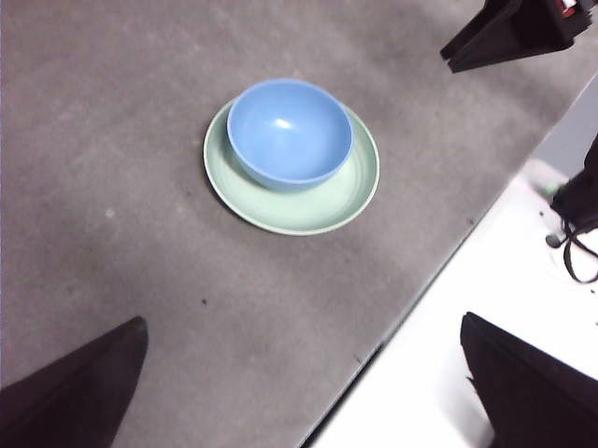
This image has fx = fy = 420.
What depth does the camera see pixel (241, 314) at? 0.414 metres
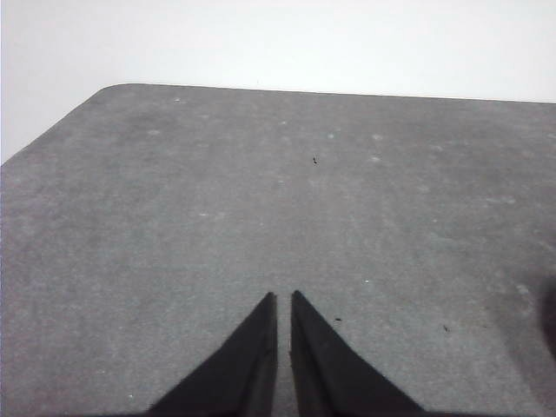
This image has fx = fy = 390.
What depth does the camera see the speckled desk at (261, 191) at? 0.411 metres
